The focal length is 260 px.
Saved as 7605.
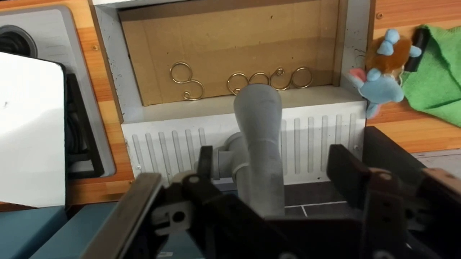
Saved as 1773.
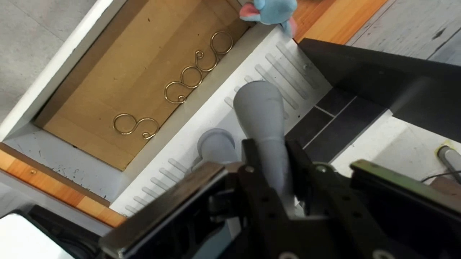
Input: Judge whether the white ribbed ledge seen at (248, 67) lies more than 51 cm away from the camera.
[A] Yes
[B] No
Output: B
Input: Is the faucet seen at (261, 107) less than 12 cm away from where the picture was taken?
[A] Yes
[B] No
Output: B
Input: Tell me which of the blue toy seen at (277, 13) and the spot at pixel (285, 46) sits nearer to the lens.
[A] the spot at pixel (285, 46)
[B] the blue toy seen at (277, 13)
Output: B
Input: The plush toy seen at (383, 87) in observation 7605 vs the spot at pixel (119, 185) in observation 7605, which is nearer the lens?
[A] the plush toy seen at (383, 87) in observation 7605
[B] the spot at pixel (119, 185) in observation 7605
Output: A
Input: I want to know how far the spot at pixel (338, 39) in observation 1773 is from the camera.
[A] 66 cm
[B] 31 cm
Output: B
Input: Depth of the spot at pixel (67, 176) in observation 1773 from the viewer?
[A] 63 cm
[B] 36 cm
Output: B
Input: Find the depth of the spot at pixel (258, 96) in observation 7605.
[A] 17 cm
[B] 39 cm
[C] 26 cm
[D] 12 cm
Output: A
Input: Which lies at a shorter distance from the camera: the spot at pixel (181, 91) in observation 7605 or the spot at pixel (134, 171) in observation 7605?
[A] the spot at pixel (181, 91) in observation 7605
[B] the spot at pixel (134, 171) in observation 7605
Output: B
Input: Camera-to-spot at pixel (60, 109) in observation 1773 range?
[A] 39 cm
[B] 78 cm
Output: A
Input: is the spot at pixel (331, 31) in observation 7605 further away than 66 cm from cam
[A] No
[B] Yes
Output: A
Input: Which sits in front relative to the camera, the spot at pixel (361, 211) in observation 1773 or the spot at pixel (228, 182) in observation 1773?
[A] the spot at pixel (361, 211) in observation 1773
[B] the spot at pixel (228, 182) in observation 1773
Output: A
